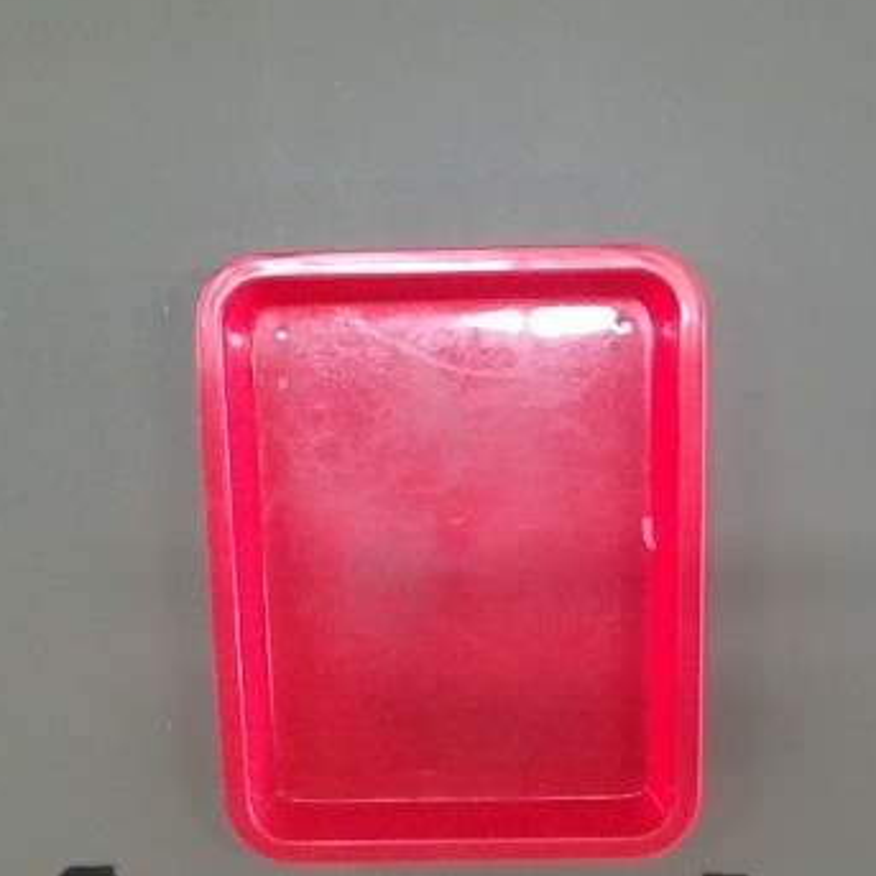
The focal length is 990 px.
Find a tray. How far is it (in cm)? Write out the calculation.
Location: (453, 440)
Opposite edges: (449, 251), (458, 856)
Size in pixels = √((458 - 449)² + (856 - 251)²) = 605 px
Actual size ≈ 33.2 cm
Distance = focal length · actual size / size in pixels = 990 · 33.2 / 605 = 54.3 cm
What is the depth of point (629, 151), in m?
0.526
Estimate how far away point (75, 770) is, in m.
0.581
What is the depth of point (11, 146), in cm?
53.1
